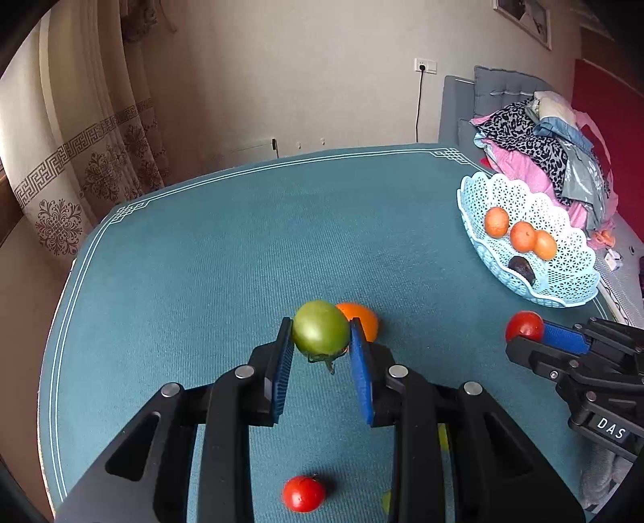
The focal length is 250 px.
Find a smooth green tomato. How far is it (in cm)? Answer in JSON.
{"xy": [320, 327], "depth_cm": 10.7}
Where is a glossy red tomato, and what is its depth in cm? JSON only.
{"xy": [524, 326], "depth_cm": 11.0}
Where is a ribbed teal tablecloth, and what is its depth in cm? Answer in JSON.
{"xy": [201, 262], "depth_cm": 25.2}
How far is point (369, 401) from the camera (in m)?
0.070
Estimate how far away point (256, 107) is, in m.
1.056
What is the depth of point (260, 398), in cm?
7.2
